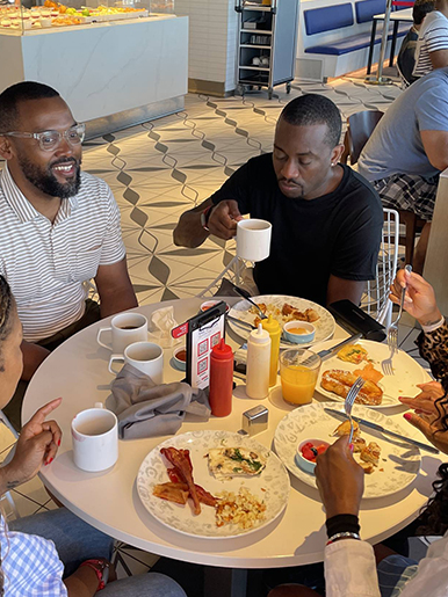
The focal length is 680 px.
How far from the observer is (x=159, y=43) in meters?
6.96

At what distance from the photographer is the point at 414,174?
3740 millimetres

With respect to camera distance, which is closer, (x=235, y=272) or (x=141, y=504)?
(x=141, y=504)

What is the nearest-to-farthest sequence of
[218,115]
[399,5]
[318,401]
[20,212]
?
[318,401], [20,212], [218,115], [399,5]

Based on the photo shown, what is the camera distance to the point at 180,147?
649 cm

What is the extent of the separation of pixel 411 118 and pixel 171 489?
9.03 ft

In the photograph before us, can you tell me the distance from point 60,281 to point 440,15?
3.55 metres

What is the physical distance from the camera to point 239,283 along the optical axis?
8.00 ft

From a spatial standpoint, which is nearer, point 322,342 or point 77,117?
point 322,342

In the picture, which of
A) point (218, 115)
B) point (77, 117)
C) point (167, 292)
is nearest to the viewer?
point (167, 292)

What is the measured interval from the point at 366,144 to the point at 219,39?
17.5ft

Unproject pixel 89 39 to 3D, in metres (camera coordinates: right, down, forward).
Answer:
(-1.25, -2.41, 6.12)

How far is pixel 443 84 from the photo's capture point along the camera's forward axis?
3432 millimetres

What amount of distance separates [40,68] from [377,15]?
24.9 ft

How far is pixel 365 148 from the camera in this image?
12.3 ft

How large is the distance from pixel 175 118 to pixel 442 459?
662 centimetres

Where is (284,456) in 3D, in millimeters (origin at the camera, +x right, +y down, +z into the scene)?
(130, 341, 1496)

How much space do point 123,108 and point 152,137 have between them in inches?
16.5

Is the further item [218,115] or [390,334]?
[218,115]

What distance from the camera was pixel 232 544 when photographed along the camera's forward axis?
128cm

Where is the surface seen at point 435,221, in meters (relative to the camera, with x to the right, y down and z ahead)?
(1.07, -0.39, 3.51)

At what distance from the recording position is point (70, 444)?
4.93 ft

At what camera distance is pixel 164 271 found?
4044 mm
